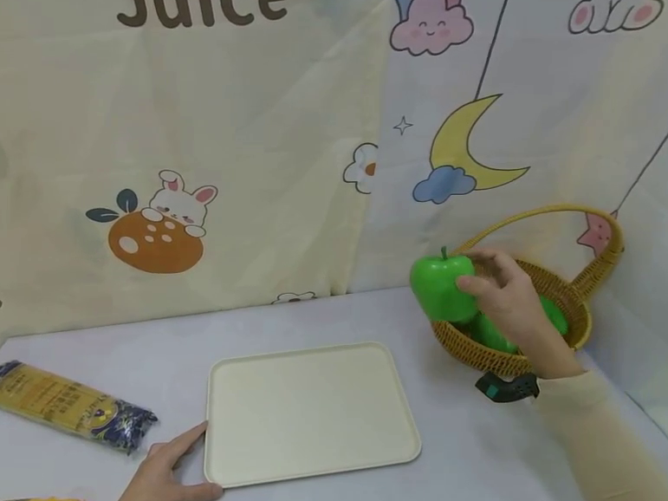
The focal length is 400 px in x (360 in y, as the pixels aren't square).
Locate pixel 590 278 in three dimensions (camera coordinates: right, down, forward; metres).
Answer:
(0.415, 0.051, 0.671)

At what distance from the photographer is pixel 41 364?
0.65 m

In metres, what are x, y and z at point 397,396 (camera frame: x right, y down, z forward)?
(0.098, 0.252, 0.619)

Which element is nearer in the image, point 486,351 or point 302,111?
point 302,111

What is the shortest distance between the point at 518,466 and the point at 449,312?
30.0cm

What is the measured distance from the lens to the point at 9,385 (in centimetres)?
58.7

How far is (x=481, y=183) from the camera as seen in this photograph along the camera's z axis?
2.205 feet

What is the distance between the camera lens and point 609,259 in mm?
629

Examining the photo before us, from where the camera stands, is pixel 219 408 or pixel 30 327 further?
pixel 30 327

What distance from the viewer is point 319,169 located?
56.7 centimetres

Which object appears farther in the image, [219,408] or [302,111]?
[219,408]

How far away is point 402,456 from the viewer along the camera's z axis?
0.55 metres

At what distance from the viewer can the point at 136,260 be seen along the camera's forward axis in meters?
0.60

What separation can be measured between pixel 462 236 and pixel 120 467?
659 mm

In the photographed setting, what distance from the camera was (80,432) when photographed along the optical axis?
1.773 ft

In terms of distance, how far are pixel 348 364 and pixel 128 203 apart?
431mm

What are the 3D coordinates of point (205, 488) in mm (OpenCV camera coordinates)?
(-162, 334, 485)

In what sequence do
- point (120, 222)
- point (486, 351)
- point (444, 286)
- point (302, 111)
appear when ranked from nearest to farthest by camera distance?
point (444, 286) < point (302, 111) < point (120, 222) < point (486, 351)

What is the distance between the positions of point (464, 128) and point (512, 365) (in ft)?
1.29

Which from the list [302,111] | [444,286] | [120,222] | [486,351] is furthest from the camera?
[486,351]

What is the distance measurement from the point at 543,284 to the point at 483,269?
330 mm

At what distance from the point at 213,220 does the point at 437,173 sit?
34.7cm

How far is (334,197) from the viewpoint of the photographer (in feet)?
1.99
